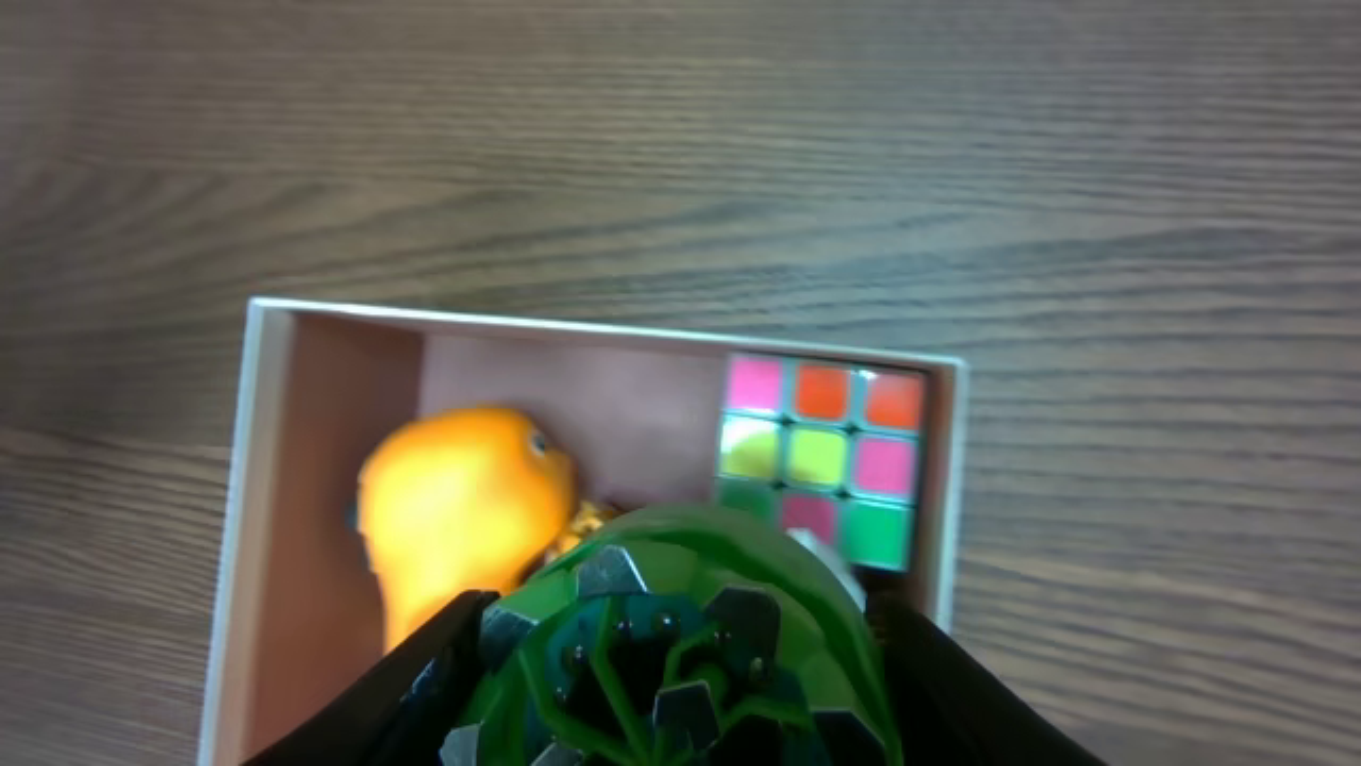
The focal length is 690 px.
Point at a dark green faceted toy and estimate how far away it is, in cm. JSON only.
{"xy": [681, 607], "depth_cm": 7.9}
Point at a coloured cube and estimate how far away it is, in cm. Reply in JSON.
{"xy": [821, 456], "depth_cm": 19.6}
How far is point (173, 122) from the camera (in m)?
0.307
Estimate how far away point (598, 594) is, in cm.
8.2
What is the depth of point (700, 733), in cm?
7.3
